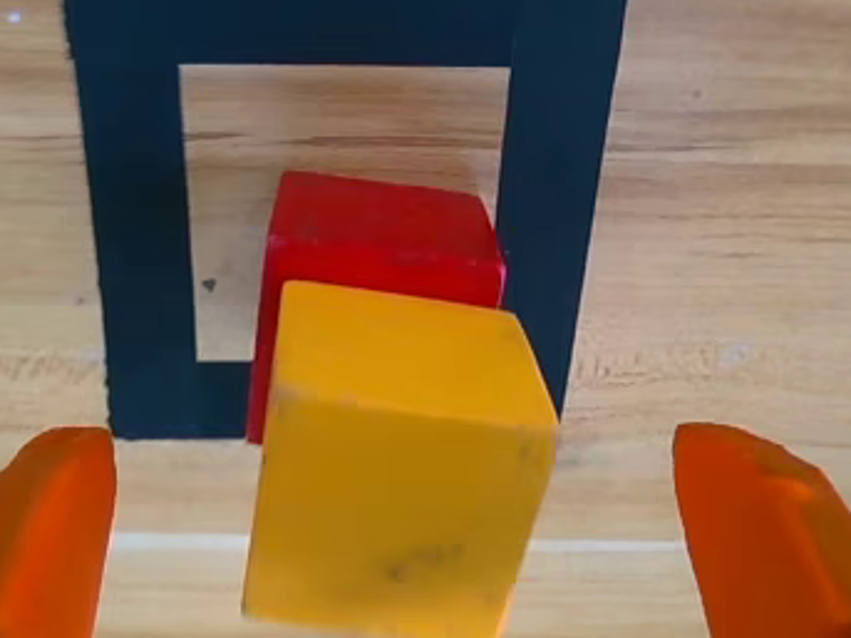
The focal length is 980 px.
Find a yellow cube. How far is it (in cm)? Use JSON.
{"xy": [410, 435], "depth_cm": 13.0}
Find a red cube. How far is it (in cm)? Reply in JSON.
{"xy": [360, 234], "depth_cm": 16.5}
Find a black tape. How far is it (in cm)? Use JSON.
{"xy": [150, 6], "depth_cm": 17.7}
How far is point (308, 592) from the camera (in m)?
0.143
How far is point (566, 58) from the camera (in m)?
0.182
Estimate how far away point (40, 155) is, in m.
0.190
